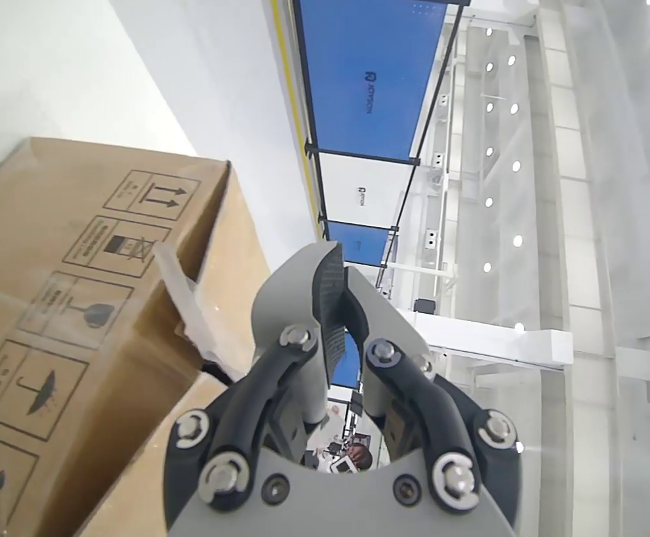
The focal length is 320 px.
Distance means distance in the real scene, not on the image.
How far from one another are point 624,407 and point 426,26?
29.357ft

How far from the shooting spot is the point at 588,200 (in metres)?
7.902

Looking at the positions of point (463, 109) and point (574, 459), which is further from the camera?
point (463, 109)

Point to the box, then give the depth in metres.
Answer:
(44, 329), 0.148 metres

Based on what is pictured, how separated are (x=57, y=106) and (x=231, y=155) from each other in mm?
1625

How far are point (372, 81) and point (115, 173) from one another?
103.92 inches

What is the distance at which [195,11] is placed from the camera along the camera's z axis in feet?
4.028

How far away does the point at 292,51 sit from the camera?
229.7cm

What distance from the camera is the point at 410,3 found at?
1.822m

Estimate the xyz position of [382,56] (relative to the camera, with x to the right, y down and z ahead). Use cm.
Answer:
(40.5, -151.5, 217.5)

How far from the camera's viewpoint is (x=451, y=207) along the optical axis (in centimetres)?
1021.6

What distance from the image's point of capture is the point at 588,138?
820.6cm

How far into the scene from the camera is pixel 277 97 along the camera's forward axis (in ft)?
7.379

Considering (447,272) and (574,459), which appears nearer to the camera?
(574,459)

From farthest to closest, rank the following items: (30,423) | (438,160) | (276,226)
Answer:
1. (438,160)
2. (276,226)
3. (30,423)

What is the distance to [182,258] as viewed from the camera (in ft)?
0.579

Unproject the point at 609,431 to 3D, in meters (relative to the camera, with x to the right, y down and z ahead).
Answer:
(6.361, 3.695, 6.299)

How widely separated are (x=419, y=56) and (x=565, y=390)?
8.343m
